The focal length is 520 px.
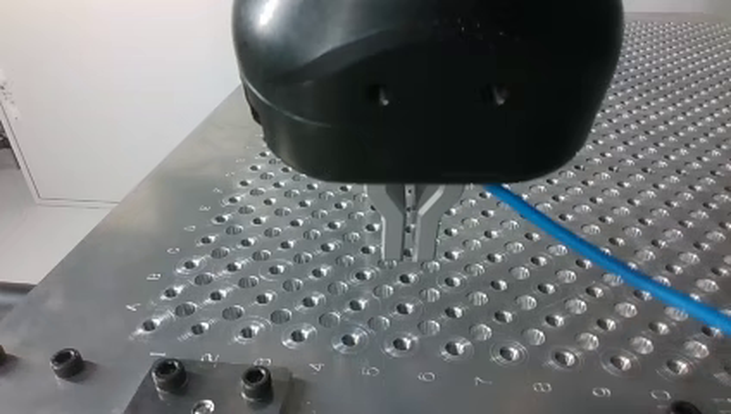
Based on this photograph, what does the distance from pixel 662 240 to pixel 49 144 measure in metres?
1.62

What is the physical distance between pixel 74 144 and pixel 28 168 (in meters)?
0.19

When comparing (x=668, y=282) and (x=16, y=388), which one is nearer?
(x=16, y=388)

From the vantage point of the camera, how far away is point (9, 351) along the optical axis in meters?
0.20

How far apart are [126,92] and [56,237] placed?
0.46 m

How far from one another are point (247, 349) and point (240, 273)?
48 mm

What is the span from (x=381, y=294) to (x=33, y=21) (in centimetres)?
143.4

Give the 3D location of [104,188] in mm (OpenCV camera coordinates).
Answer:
(-784, -101, 1544)

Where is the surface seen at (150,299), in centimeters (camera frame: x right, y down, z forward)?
(-9.4, 3.2, 22.3)

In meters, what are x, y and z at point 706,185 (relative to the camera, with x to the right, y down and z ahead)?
(0.195, -0.022, 0.306)

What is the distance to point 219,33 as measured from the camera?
1.24 m

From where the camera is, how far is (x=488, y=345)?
20.0 cm

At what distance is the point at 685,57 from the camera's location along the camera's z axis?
1.727 ft

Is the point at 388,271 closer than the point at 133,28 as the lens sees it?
Yes

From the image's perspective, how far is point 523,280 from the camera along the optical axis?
23.4cm

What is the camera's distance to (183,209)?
286mm

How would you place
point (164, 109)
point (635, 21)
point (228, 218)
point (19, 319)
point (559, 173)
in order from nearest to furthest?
point (19, 319) < point (228, 218) < point (559, 173) < point (635, 21) < point (164, 109)

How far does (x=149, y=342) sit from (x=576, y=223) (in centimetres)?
21.0

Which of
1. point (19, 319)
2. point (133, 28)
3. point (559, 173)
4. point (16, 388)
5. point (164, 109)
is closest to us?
point (16, 388)

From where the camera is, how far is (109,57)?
1305 millimetres

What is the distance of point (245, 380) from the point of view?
173 millimetres

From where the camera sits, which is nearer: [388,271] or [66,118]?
[388,271]

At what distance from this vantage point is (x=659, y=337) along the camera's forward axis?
0.20 m
